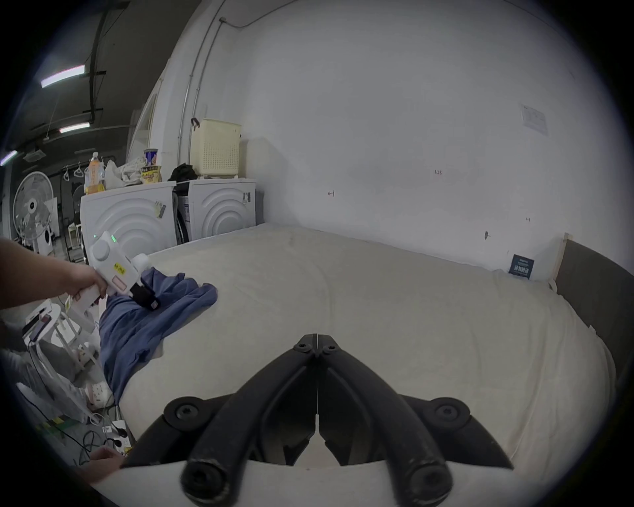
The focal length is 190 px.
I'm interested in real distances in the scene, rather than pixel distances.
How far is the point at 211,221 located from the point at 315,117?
3.342 ft

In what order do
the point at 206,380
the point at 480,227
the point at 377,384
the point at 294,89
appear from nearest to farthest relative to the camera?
the point at 377,384 → the point at 206,380 → the point at 480,227 → the point at 294,89

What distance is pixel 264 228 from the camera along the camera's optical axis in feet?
3.796

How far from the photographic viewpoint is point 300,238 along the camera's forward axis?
0.993m

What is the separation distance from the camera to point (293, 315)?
40.4 cm

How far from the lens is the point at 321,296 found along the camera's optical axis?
48.1 centimetres

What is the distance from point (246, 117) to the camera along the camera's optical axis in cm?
141.8

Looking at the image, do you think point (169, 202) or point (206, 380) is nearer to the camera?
point (206, 380)

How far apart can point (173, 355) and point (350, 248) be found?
0.798 metres

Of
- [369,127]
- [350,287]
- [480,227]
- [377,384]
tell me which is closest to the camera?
[377,384]

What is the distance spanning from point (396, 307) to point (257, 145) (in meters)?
1.644

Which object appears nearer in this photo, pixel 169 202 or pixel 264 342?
pixel 264 342

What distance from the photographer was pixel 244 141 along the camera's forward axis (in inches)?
59.25

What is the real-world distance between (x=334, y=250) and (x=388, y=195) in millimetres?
497

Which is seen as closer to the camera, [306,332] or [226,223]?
[306,332]

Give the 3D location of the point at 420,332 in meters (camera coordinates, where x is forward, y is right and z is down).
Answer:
(0.354, 0.231, 0.175)

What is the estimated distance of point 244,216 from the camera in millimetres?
1341

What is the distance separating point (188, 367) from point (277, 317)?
21.6 centimetres

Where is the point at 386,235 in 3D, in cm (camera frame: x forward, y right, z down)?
(107.7, 41.8, -11.0)

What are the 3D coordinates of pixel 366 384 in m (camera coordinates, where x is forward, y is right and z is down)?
(0.062, 0.020, 0.052)

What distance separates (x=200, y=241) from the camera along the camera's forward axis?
86.4 centimetres

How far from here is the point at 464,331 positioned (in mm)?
336

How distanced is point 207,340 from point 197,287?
18.3cm
